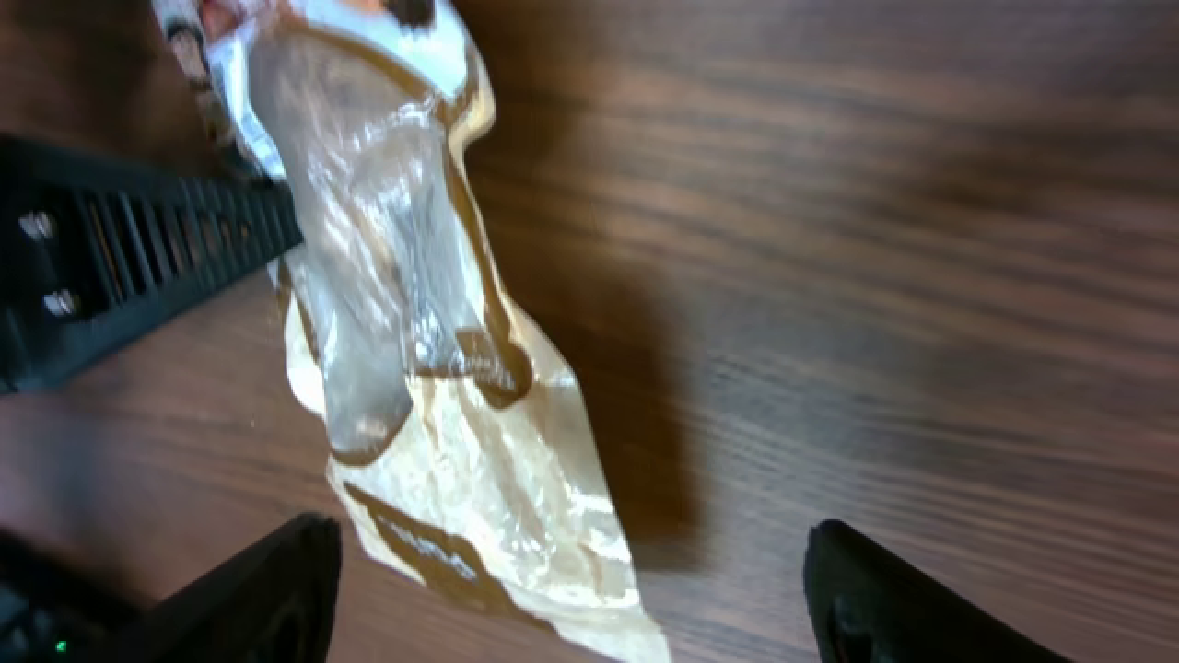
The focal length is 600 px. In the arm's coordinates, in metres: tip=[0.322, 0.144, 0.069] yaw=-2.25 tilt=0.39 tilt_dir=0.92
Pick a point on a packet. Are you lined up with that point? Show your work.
Packet: pixel (341, 89)
Going straight down, the gripper lands at: (695, 345)
Offset right in the image: about -0.085 m
Offset up in the image: about 0.064 m
Image right, in the arm's axes = (cos(yaw), sin(yaw)) = (cos(-2.25), sin(-2.25)) = (-0.628, -0.778)
Image up, in the arm's axes = (-sin(yaw), cos(yaw)) = (0.778, -0.628)
Move = offset right * image right + offset up * image up = -0.085 * (-0.628, -0.778) + 0.064 * (0.778, -0.628) = (0.103, 0.026) m
Target = tip + move = (0.322, 0.144) + (0.103, 0.026) = (0.425, 0.170) m
Length of the move = sqrt(0.103^2 + 0.026^2) = 0.106 m
Lined up (within 0.02 m)? 0.106 >= 0.02, so no
